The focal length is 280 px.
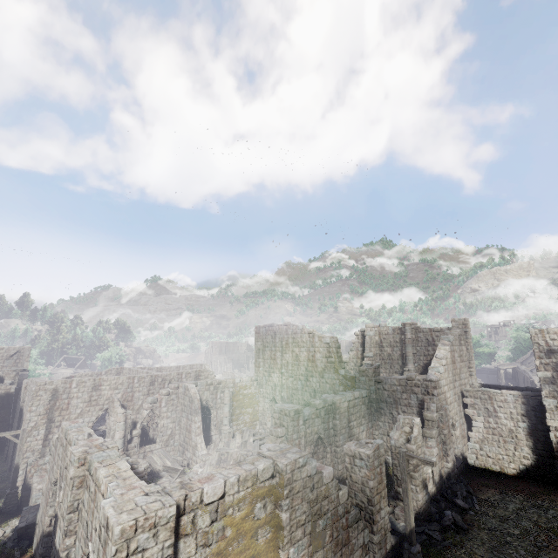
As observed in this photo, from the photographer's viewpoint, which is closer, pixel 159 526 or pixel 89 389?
pixel 159 526

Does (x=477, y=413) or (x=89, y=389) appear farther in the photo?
(x=89, y=389)

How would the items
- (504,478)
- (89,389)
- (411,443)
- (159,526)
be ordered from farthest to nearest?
(89,389), (504,478), (411,443), (159,526)

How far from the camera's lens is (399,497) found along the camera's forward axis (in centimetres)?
1530

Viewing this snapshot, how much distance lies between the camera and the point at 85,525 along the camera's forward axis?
8.41 meters

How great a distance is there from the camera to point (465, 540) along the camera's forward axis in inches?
527

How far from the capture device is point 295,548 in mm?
8578

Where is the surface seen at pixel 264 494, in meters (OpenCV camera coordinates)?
(-0.44, 6.56, 8.48)

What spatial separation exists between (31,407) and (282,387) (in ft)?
70.0

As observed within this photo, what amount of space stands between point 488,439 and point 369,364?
33.2 ft

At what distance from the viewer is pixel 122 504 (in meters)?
6.46

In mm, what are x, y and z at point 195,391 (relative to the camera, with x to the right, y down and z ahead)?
(-7582, 10282, 25406)

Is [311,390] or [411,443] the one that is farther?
[311,390]

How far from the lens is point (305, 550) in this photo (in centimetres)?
885

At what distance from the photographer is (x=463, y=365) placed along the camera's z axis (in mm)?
25188

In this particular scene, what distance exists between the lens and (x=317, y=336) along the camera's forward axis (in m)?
28.1

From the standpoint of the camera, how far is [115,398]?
2256 cm

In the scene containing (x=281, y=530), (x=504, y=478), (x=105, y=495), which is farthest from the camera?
(x=504, y=478)

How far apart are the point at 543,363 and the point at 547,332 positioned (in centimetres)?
211

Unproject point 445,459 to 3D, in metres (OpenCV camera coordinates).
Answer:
(11.00, 11.99, 18.48)

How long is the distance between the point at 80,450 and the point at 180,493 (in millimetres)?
5295

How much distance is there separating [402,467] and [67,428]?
1514 cm

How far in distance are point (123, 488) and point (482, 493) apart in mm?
21657
